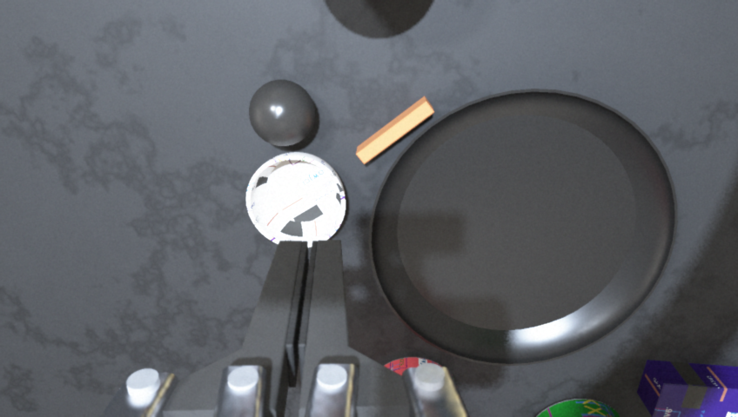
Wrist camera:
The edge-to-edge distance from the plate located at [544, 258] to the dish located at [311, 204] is 2 centimetres.
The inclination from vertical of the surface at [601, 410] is 0°.
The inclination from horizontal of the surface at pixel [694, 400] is 0°.
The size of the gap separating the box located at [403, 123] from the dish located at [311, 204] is 2 centimetres.
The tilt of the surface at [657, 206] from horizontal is 41°.
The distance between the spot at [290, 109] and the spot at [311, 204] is 9 centimetres.
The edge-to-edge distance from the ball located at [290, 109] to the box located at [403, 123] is 3 centimetres.
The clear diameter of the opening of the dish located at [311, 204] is 6 centimetres.
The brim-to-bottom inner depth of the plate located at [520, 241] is 2 centimetres.
